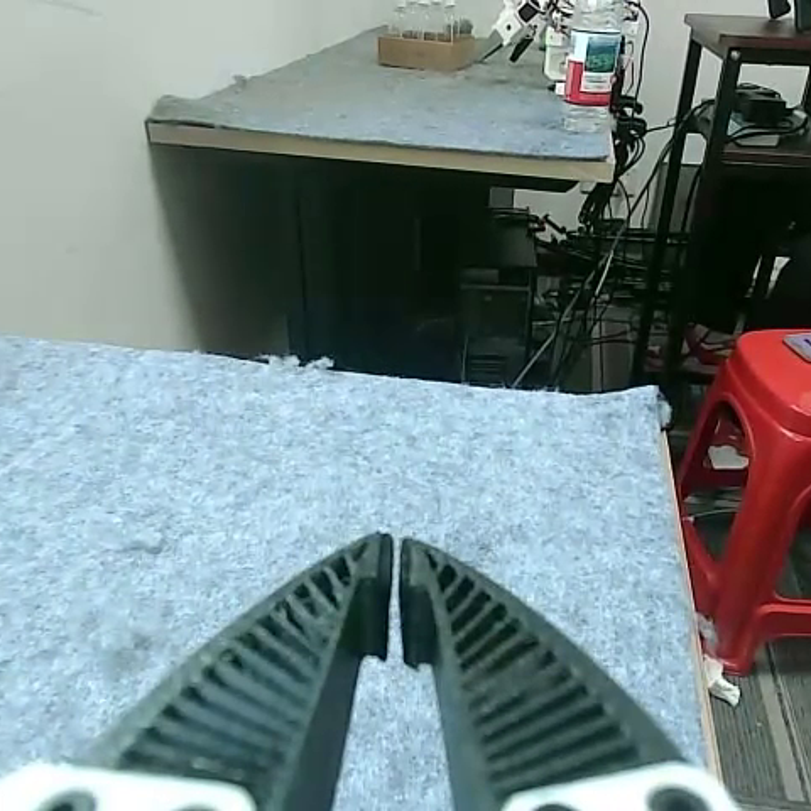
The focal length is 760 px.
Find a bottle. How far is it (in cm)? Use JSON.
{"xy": [597, 58], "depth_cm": 93.4}
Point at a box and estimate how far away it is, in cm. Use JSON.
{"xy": [399, 51], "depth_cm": 134.4}
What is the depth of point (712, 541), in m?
1.333
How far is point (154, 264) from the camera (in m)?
1.002
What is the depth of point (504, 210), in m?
2.059
